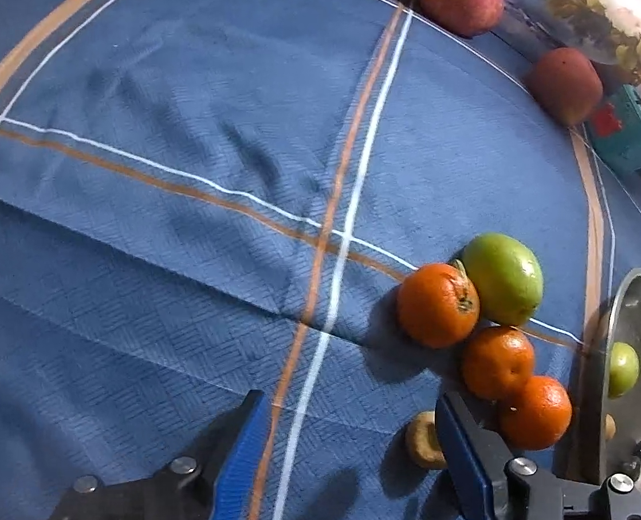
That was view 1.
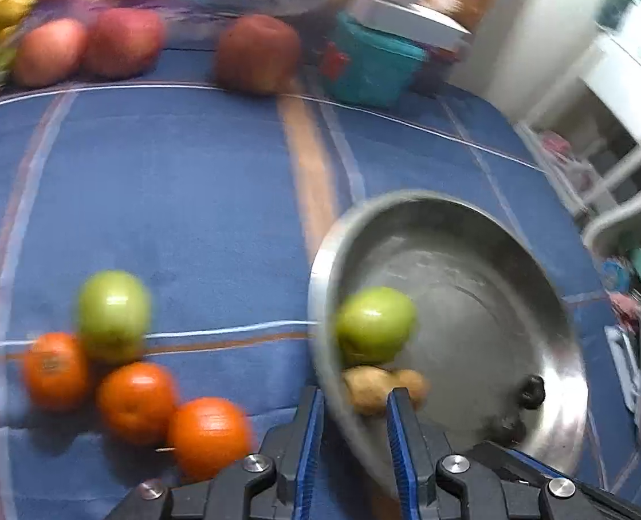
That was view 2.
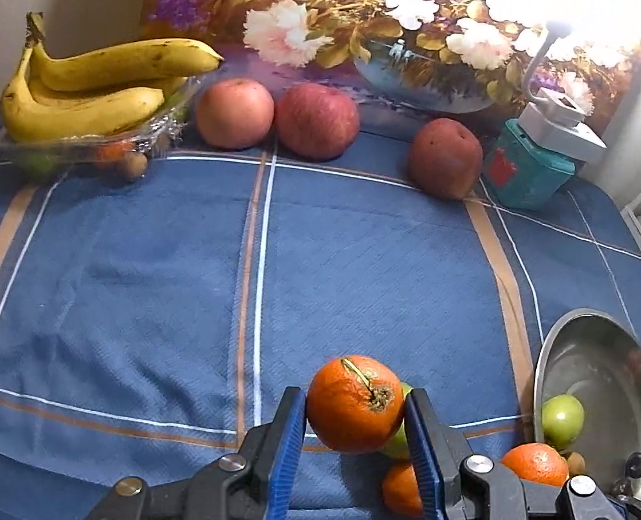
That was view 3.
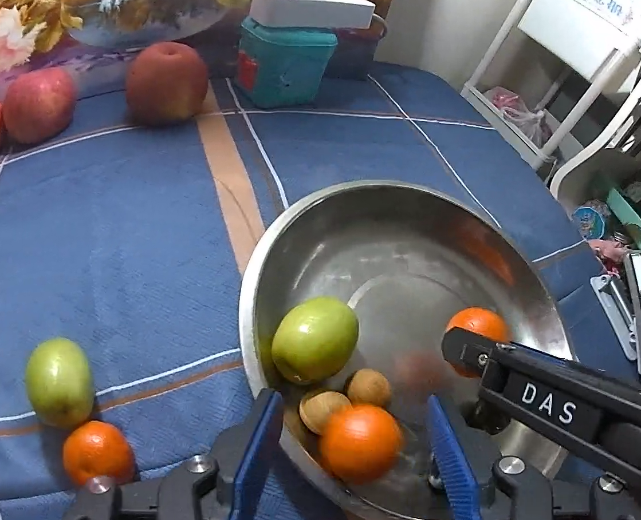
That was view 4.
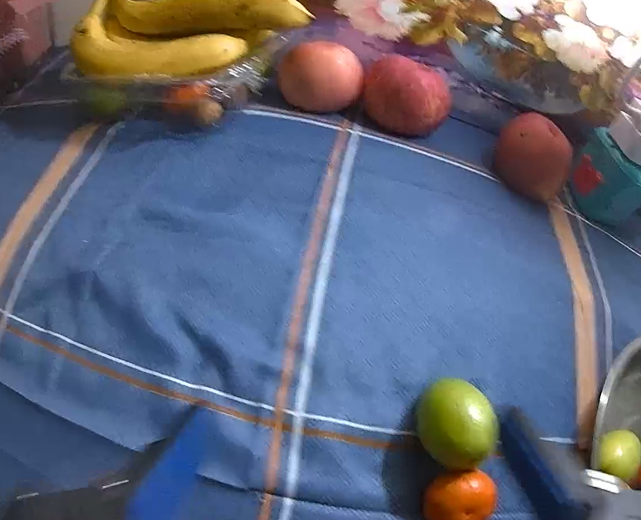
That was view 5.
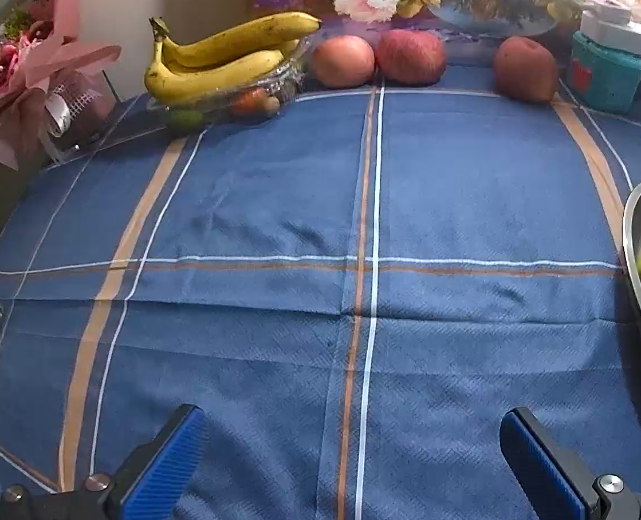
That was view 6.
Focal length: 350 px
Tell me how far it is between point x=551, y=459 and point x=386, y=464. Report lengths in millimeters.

113 mm

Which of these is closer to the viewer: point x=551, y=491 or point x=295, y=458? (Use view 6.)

point x=551, y=491

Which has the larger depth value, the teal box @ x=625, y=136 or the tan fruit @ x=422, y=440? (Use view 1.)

the teal box

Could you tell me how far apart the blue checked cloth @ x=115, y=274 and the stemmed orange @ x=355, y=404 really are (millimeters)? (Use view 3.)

189 mm

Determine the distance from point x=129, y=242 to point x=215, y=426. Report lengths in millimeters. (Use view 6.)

202 mm

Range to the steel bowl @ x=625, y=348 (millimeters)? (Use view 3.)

250 mm

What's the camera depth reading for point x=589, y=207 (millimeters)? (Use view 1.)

232 mm

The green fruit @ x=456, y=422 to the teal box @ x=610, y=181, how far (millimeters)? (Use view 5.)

302 mm

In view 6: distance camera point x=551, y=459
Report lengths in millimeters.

65 mm

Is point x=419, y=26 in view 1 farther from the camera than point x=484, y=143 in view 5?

no

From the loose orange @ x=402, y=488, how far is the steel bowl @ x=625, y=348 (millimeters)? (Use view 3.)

290 mm

